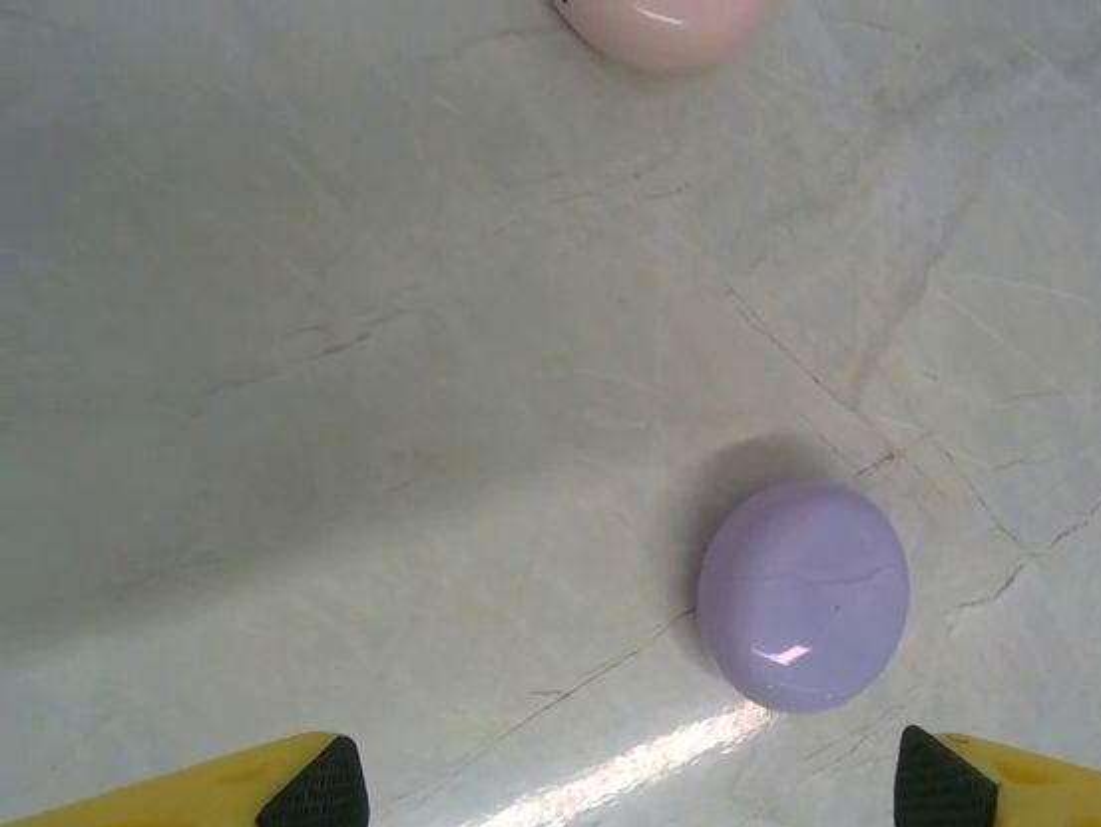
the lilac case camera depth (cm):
16
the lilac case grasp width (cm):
5
